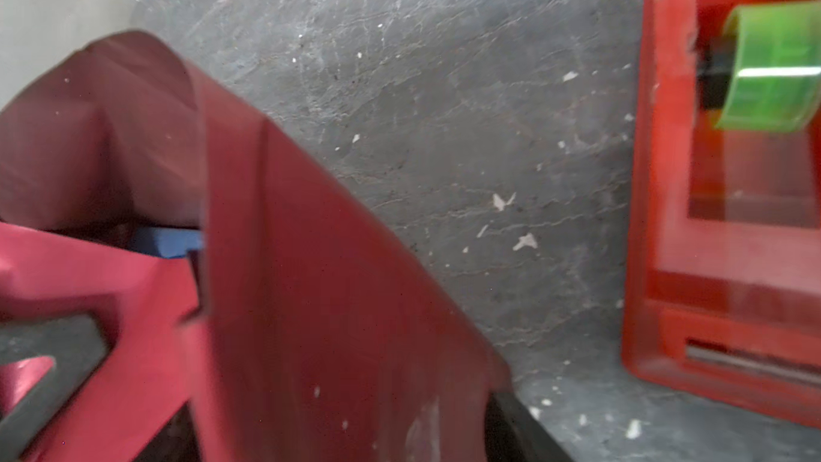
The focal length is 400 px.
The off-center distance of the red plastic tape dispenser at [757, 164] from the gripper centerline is 12.4 cm right.
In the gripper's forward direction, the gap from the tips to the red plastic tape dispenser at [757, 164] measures 4.7 cm.
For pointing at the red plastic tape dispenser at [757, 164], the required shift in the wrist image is up.
